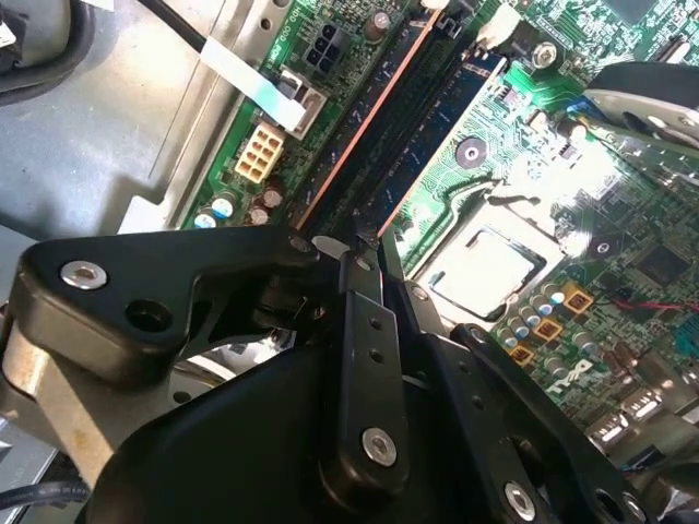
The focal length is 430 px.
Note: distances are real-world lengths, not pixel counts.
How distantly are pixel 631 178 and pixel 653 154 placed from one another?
51mm

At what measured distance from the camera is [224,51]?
130 mm

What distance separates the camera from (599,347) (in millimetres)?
213

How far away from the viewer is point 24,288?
6.4cm

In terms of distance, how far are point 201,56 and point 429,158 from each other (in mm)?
77

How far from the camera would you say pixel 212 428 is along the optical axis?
6.1cm

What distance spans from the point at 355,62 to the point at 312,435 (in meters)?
0.121

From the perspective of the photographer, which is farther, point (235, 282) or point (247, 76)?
point (247, 76)

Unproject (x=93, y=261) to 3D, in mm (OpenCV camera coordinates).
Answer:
(-43, 0, 73)

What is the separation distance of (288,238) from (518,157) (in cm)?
10.1

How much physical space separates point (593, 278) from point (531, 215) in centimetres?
4.8

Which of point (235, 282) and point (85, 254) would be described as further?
point (235, 282)

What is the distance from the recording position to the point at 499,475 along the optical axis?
0.220ft

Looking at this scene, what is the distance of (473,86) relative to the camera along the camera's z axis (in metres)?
0.126

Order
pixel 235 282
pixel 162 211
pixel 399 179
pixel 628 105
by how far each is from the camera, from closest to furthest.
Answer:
pixel 235 282
pixel 628 105
pixel 399 179
pixel 162 211

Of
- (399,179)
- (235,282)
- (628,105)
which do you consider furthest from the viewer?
(399,179)

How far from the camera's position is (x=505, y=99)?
0.501 ft

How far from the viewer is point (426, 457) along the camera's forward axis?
0.073m

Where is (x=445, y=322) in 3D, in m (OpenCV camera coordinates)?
(0.045, 0.028, 0.200)

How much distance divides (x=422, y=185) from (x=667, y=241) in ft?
0.370

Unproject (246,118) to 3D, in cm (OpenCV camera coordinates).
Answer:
(-3.6, -5.1, 15.3)

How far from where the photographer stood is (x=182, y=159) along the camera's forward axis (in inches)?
6.84
